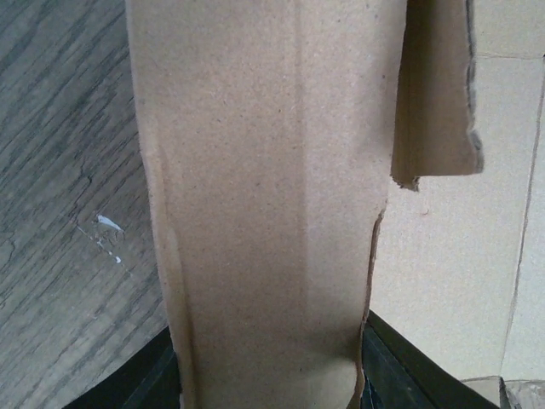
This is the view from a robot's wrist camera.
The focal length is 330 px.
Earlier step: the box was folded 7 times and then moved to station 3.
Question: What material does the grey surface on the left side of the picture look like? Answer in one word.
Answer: Wood

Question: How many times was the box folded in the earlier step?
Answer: 7 times

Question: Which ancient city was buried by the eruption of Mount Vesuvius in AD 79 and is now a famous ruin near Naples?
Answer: The city of Pompeii was buried by the eruption.

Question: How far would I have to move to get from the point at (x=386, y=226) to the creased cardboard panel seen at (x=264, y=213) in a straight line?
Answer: around 11.2 centimetres

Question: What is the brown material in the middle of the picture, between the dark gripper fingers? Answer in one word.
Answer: Cardboard

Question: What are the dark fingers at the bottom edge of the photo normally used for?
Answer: Gripping and holding objects

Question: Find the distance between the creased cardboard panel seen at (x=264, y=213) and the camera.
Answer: around 6.7 centimetres

